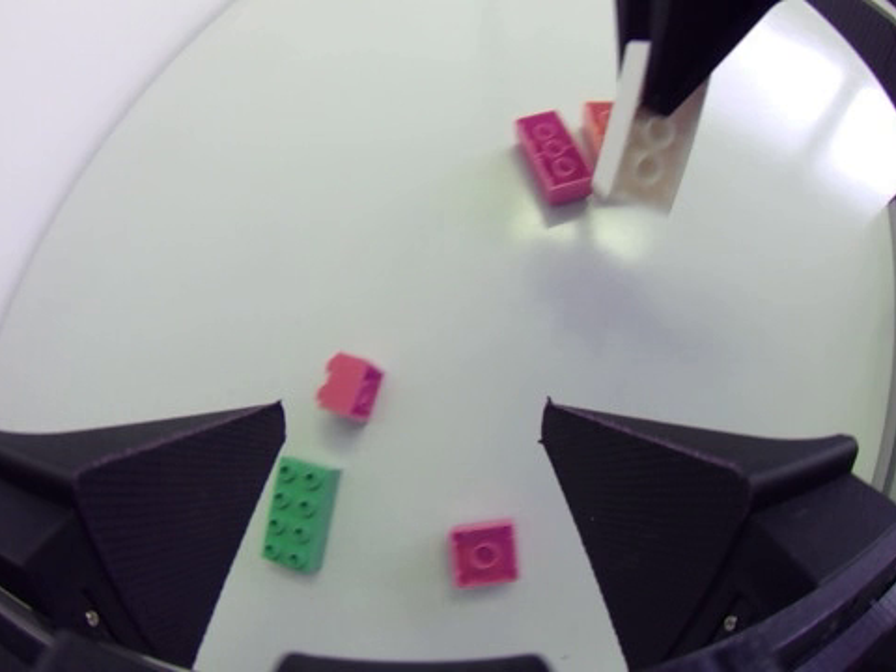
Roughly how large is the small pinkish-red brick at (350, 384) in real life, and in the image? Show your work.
True span: about 3.3 cm
Opposite edges: (339, 416), (361, 356)
Apparent span = sqrt((361 - 339)^2 + (416 - 356)^2) = 64 px
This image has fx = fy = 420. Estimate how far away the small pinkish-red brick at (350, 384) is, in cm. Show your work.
Depth = focal length * true span / apparent span = 420 * 3.3 / 64 = 21.7 cm
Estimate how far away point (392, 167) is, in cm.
29.4
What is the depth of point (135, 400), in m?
0.277
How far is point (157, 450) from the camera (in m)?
0.058
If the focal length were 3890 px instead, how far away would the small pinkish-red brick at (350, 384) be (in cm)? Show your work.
Depth = focal length * true span / apparent span = 3890 * 3.3 / 64 = 200.6 cm
